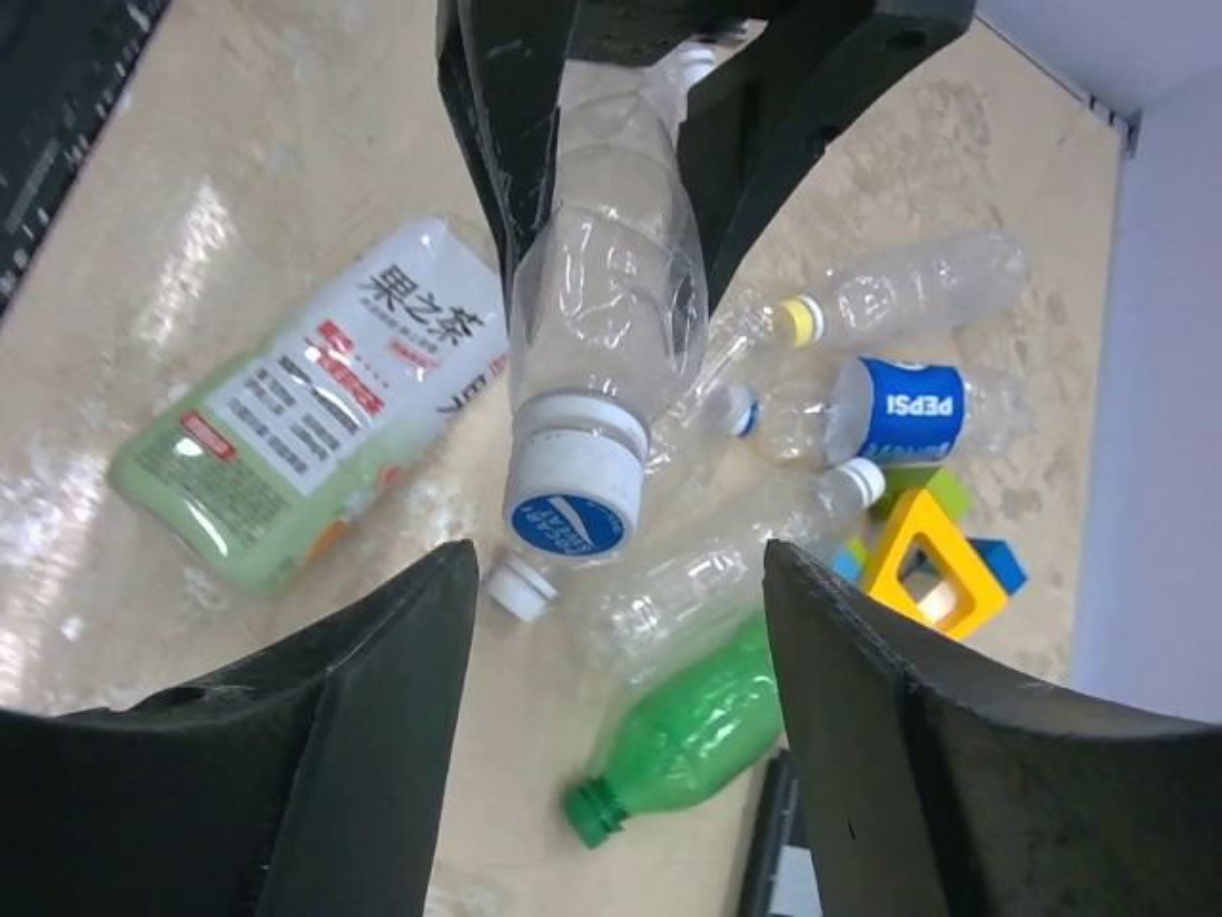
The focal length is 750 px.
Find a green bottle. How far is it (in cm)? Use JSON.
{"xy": [707, 725], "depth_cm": 38.0}
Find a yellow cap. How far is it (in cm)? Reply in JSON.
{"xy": [808, 319], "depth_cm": 44.9}
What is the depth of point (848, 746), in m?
0.094
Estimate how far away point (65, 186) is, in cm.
33.3
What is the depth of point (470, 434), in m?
0.399
